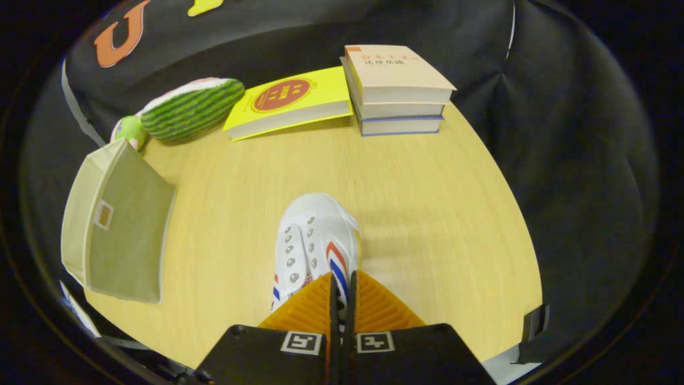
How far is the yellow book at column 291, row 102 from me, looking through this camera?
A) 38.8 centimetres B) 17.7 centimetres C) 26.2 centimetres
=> A
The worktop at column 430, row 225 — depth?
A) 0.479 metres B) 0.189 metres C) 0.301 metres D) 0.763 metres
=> C
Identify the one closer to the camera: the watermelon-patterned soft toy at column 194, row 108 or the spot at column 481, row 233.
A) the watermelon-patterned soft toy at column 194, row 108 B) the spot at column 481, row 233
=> B
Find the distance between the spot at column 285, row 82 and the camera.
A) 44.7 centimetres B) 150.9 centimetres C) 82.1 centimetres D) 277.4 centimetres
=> A
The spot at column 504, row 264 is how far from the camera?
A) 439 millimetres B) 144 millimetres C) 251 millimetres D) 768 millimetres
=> C
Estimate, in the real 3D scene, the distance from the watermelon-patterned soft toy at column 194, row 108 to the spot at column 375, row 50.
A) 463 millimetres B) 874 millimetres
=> A
